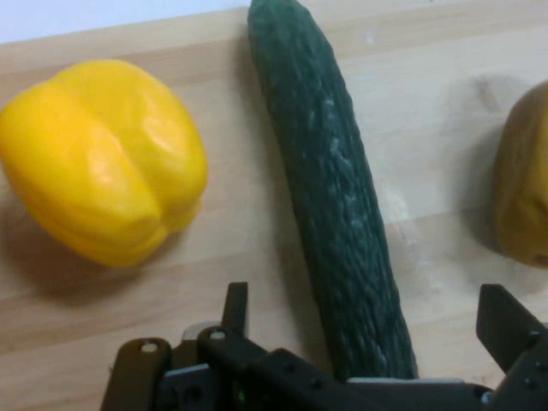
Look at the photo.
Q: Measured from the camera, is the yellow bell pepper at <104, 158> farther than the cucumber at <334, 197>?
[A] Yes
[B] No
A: [B] No
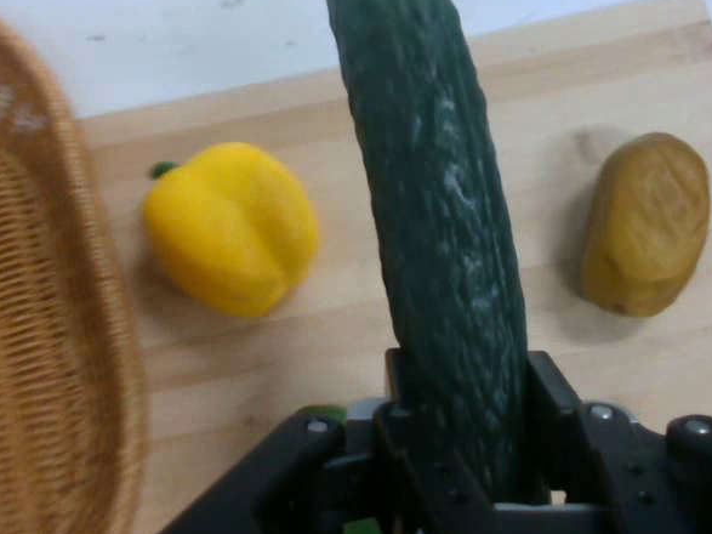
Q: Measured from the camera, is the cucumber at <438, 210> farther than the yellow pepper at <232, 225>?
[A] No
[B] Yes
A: [A] No
